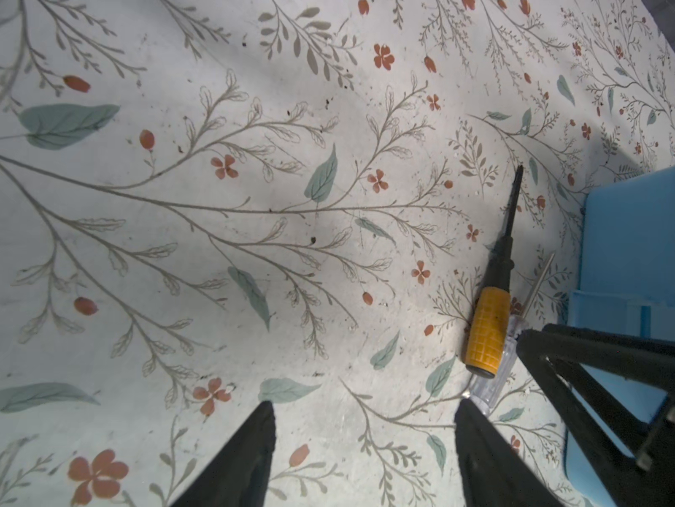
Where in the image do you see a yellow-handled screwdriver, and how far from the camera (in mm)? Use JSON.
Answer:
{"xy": [487, 328], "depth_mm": 179}

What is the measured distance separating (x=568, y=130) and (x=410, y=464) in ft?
1.00

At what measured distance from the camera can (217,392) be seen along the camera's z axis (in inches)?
5.55

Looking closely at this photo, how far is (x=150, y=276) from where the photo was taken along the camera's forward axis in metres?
0.14

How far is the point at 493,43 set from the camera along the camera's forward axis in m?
0.23

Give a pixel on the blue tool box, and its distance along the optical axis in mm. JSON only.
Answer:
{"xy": [643, 245], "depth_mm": 199}

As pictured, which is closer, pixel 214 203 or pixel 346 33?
pixel 214 203

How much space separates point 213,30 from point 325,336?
0.16 metres

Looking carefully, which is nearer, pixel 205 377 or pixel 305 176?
pixel 205 377

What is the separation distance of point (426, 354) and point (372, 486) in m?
0.08

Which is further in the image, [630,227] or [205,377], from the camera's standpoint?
[630,227]

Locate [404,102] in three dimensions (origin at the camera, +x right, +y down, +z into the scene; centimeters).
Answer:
(4.7, -9.6, 19.0)

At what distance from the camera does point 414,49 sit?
0.20 metres

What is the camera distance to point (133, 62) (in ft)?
0.46

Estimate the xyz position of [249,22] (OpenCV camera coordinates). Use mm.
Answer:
(-47, -116, 159)

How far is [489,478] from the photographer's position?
0.07 metres

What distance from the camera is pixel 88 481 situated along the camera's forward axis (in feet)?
0.41

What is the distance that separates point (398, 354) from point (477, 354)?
53 mm

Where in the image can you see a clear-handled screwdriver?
[484,393]

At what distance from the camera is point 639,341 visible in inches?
5.14
